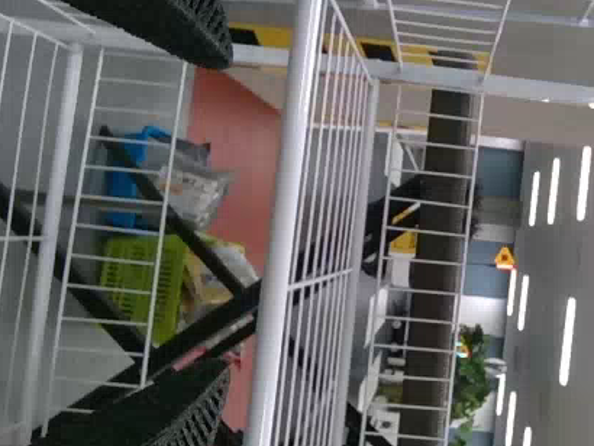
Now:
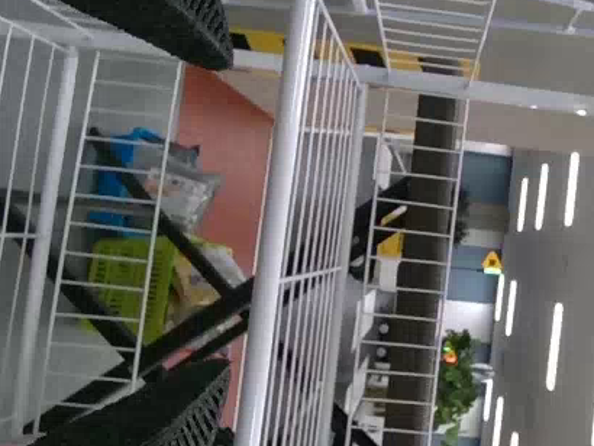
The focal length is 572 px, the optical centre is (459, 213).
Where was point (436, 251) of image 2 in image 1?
[451, 250]
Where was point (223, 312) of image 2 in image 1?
[235, 311]
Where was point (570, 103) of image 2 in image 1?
[587, 97]
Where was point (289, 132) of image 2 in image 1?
[296, 129]
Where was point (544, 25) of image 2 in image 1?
[557, 17]
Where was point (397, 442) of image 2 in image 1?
out of view
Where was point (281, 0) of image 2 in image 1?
out of view
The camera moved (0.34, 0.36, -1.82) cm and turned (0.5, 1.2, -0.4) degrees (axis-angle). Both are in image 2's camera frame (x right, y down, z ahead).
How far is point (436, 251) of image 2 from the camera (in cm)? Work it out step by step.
Same point in image 1: (451, 250)
Lens distortion: small
With the camera's turn undone = (451, 250) rotated by (-0.5, -1.2, 0.4) degrees = (439, 255)
Disparity in y = 255 - 251 = 4 px, too small to triangulate
Estimated depth ~ 53.2 cm
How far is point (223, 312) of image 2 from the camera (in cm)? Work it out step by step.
Same point in image 1: (235, 311)
Lens distortion: small
With the camera's turn undone = (235, 311) rotated by (-0.5, -1.2, 0.4) degrees = (220, 315)
Disparity in x = 220 - 223 = -3 px, too small to triangulate
Estimated depth ~ 66.9 cm
